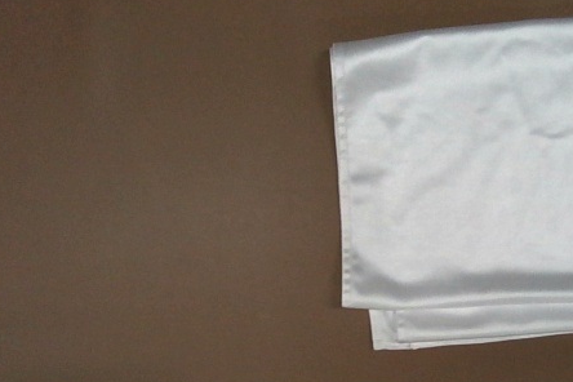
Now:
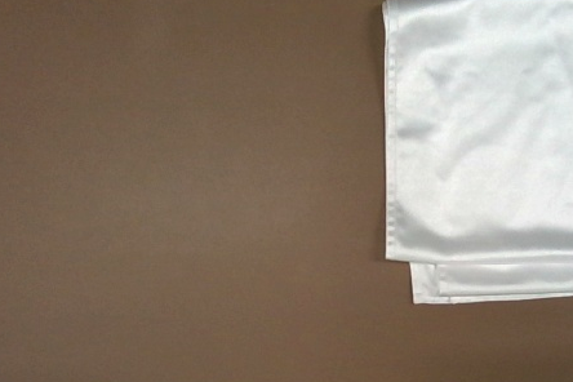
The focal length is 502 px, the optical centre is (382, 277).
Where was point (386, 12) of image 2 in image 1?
[332, 58]
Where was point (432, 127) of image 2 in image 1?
[386, 171]
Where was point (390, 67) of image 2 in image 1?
[339, 113]
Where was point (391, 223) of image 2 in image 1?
[347, 271]
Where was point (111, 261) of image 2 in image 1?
[70, 316]
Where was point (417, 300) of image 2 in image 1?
[377, 346]
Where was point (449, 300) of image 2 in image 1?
[410, 345]
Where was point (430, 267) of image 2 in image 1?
[389, 313]
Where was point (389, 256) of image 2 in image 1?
[345, 304]
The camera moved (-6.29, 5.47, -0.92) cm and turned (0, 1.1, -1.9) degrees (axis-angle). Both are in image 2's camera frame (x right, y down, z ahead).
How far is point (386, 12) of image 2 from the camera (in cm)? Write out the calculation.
In image 1: (332, 58)
Lens distortion: small
Without the rotation = (332, 58) rotated by (0, -1.1, 1.9) degrees = (330, 56)
Shift in x = 330 − 386 = -56 px
Pixels from centre = 330 − 382 = -52 px
Depth = (focal length × move right − pixels from centre × move ahead) / shift = (502 × (-6.29) − (-52) × (-0.92)) / (-56) = (-3157.58 − 47.84) / (-56) = -3205.42 / (-56) = 57.2 cm
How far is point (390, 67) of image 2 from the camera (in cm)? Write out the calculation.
In image 1: (339, 113)
Lens distortion: small
Without the rotation = (339, 113) rotated by (0, -1.1, 1.9) degrees = (335, 111)
Shift in x = 335 − 390 = -55 px
Pixels from centre = 335 − 382 = -47 px
Depth = (focal length × move right − pixels from centre × move ahead) / shift = (502 × (-6.29) − (-47) × (-0.92)) / (-55) = (-3157.58 − 43.24) / (-55) = -3200.82 / (-55) = 58.2 cm
